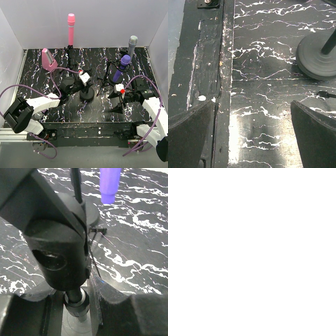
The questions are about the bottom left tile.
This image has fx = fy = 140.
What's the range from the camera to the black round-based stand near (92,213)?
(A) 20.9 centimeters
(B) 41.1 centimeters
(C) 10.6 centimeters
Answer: (B)
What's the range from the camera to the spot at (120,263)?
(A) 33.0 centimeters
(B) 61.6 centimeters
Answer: (A)
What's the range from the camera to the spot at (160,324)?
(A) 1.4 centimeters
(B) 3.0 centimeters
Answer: (B)
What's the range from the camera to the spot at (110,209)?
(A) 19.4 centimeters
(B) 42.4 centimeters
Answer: (B)
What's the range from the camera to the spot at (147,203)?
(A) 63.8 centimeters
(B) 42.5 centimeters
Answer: (B)
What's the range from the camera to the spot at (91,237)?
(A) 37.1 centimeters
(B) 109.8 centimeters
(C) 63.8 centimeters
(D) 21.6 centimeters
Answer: (A)
